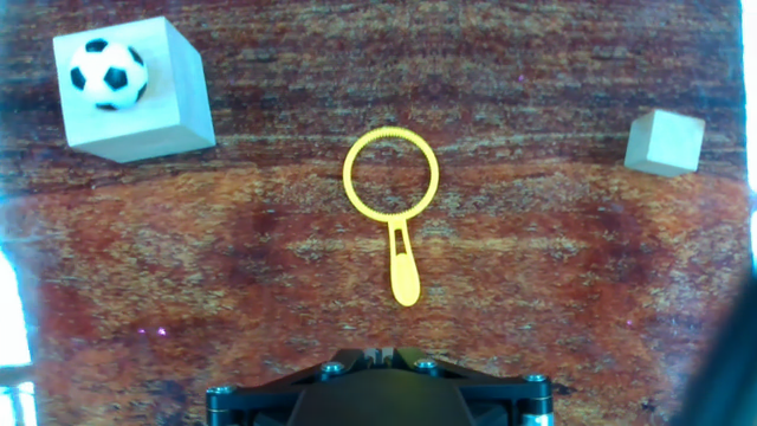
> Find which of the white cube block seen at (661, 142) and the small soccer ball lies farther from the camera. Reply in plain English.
It would be the white cube block.
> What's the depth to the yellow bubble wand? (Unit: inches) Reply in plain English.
It's about 13.1 in away.
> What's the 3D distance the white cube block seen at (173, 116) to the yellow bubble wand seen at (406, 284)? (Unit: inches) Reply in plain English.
The distance is about 6.5 in.
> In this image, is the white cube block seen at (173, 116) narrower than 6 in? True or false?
true
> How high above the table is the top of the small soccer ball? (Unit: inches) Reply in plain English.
It reaches 3.7 in.
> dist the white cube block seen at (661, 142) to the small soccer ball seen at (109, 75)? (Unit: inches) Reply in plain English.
It's about 11.5 in.
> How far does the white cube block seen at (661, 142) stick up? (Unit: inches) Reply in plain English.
I'd say 1.2 in.
